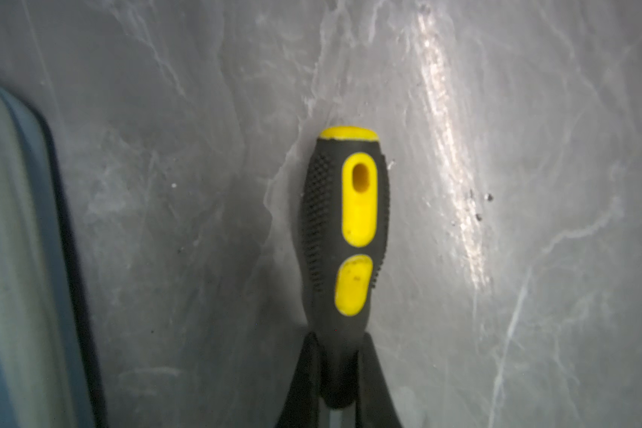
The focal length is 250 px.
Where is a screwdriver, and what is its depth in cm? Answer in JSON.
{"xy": [346, 230], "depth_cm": 6.9}
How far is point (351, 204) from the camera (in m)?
0.069
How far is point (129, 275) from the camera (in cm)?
9.6
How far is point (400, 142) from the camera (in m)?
0.086
